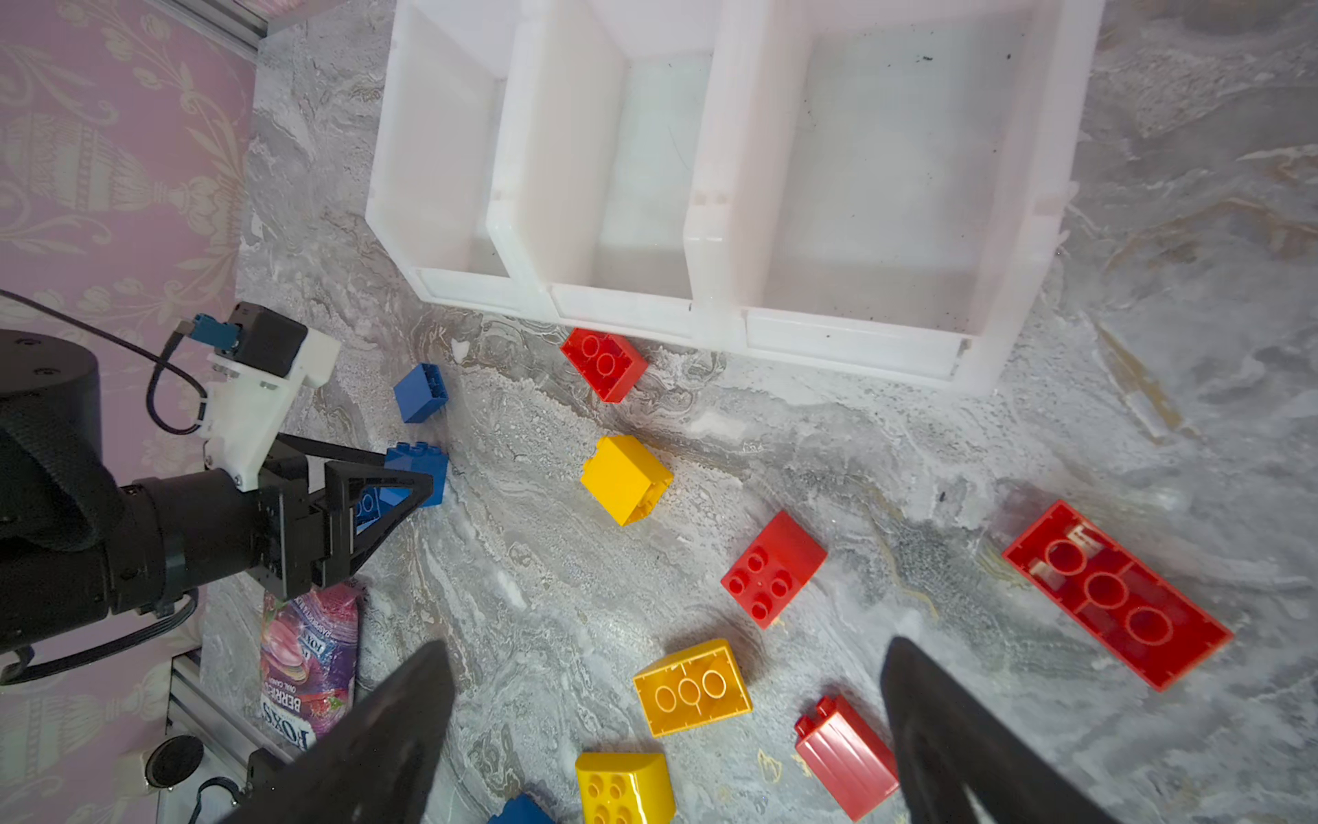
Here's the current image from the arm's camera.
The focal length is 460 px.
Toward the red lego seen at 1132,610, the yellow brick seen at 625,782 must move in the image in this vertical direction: up.
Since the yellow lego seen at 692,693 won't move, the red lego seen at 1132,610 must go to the left in the image to meet it.
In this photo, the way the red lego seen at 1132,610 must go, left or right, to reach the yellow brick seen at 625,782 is left.
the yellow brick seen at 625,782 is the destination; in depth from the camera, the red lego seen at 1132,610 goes farther
